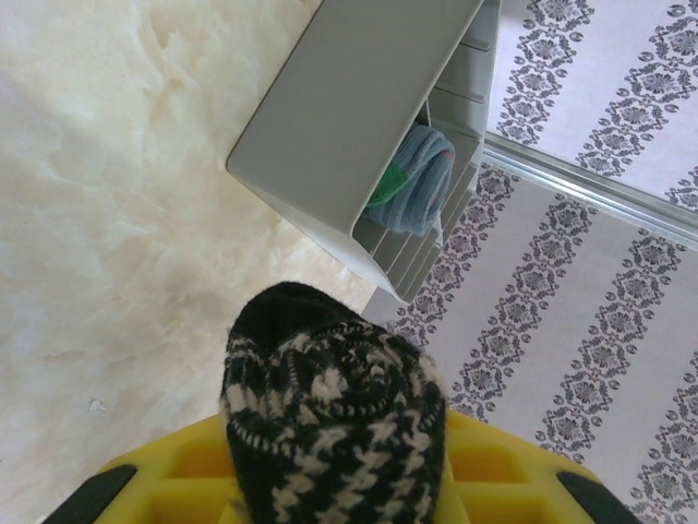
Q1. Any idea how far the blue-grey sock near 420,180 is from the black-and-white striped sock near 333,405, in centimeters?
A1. 17.7 centimeters

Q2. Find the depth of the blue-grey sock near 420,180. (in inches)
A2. 8.6 inches

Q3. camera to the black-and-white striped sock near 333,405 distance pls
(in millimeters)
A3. 58 millimeters

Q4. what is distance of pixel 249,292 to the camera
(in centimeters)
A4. 31.6 centimeters

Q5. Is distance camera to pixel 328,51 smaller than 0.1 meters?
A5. no

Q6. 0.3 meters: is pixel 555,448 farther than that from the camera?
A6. yes

